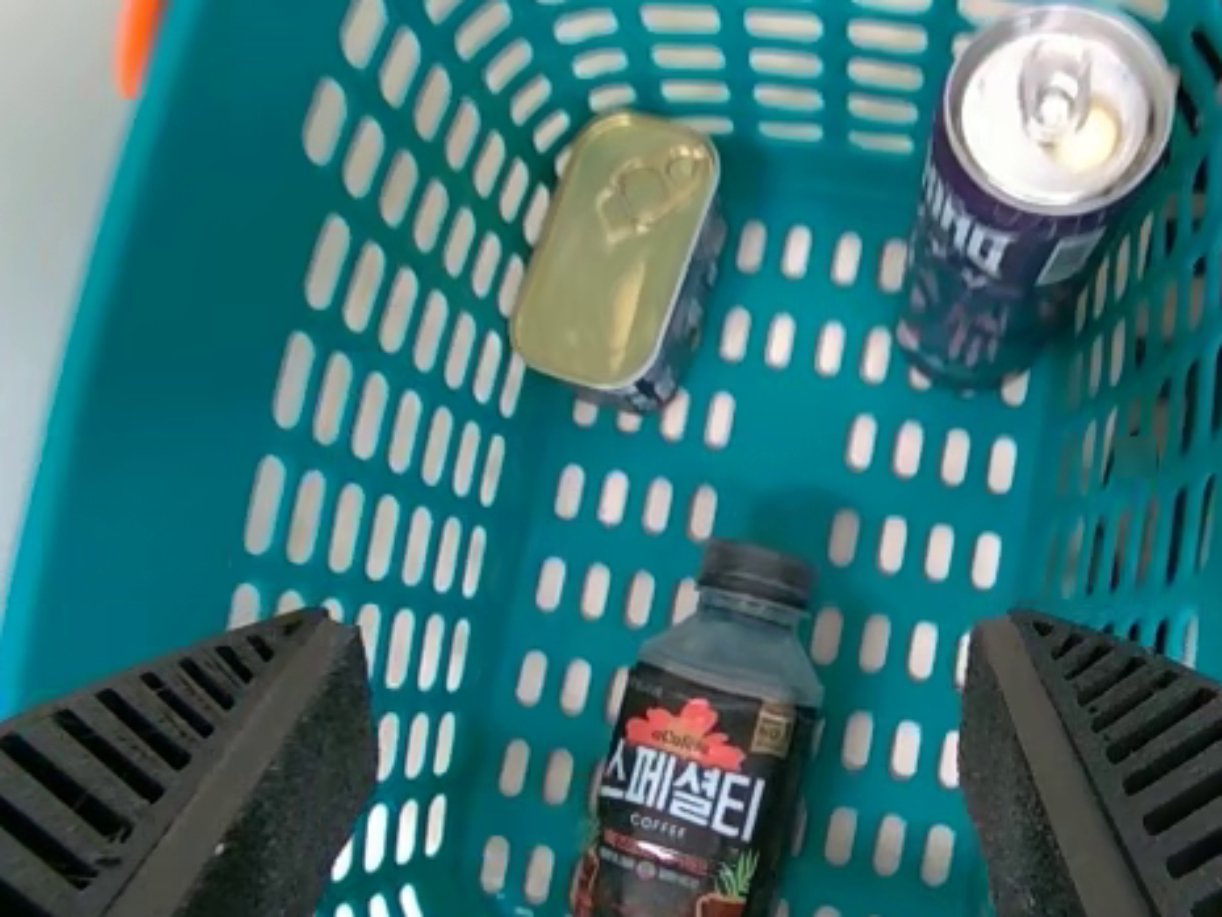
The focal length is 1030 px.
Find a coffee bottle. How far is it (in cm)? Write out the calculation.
Pixel: (681, 810)
Opposite edges: (597, 775), (794, 822)
Apparent size = √((794 - 597)² + (822 - 775)²) = 203 px
Actual size ≈ 6.5 cm
Distance from the camera = focal length × actual size / apparent size = 1030 × 6.5 / 203 = 33.0 cm
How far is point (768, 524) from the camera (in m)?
0.40
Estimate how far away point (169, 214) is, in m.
0.22
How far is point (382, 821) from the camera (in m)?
0.34
